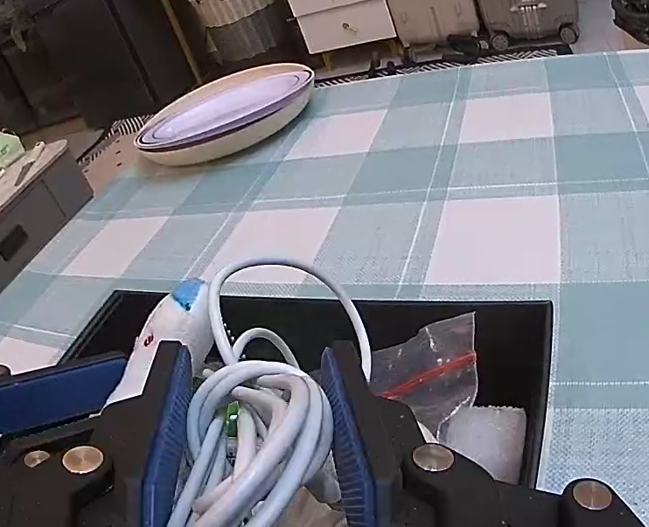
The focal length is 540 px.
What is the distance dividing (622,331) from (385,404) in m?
0.168

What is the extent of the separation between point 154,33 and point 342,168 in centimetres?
205.5

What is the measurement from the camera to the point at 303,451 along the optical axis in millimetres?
103

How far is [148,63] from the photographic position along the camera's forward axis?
2.108 metres

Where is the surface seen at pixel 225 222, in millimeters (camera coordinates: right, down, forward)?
(-74, -30, 395)

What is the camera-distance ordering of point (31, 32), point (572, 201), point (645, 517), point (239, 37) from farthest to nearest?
point (31, 32), point (239, 37), point (572, 201), point (645, 517)

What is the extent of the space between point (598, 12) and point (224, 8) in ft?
4.727

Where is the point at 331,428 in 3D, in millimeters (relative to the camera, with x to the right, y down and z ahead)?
(2, 34, 109)

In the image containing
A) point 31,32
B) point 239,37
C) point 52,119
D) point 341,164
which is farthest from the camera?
point 52,119

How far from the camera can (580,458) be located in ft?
0.588

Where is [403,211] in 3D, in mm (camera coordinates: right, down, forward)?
(50, -32, 337)

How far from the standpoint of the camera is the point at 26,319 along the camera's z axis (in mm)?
367

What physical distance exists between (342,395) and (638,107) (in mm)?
368

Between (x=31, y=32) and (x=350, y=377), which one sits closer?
(x=350, y=377)

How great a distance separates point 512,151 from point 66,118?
2.749m

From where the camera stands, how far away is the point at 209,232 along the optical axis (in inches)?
15.30

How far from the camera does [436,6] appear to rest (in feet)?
5.354

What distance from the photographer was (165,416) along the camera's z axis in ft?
0.310

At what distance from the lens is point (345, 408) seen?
0.330 ft

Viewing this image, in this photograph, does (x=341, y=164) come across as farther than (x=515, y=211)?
Yes

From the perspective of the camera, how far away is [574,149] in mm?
332

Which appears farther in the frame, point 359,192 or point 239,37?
point 239,37

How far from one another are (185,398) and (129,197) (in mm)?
416
